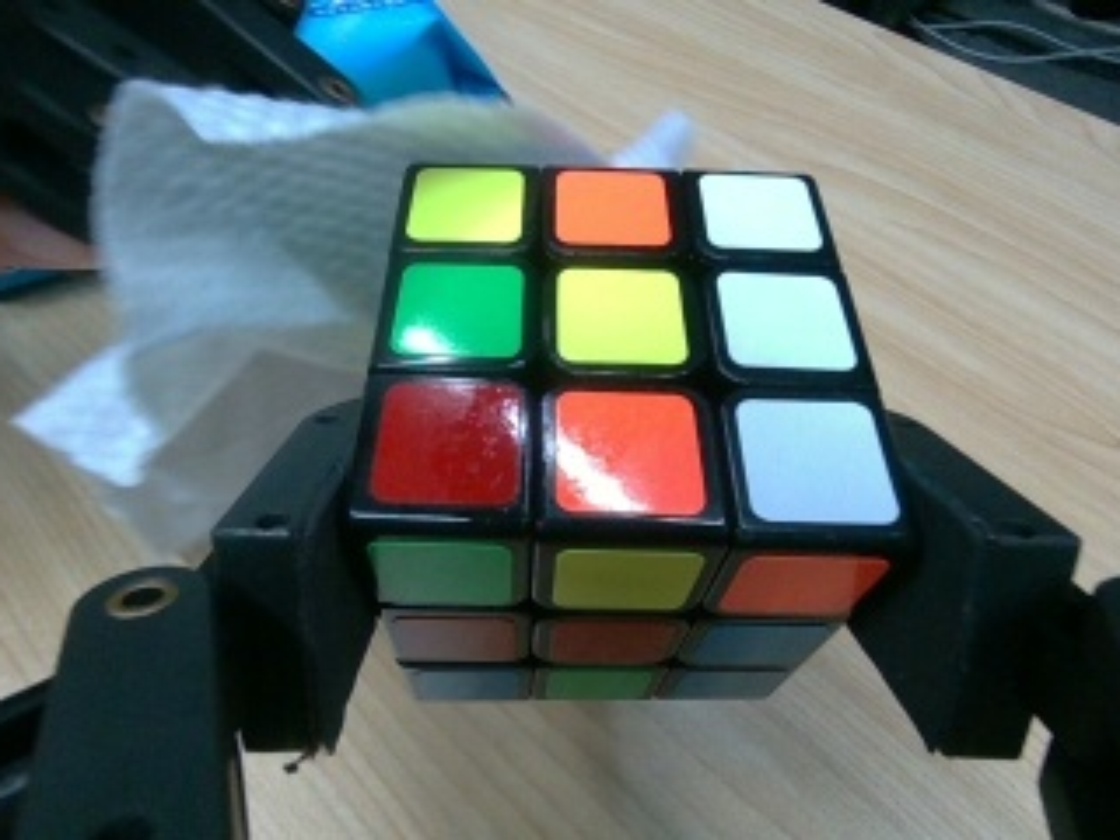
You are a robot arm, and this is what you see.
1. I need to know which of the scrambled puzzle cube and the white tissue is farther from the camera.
the white tissue
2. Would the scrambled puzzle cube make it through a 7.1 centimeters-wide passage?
yes
